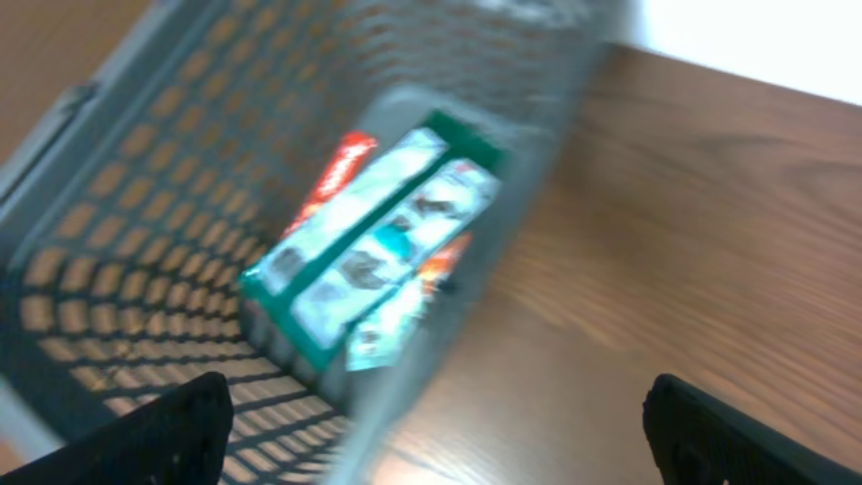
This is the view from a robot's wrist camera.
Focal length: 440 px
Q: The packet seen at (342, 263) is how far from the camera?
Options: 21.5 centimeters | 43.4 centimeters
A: 43.4 centimeters
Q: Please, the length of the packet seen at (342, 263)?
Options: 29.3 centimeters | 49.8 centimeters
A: 29.3 centimeters
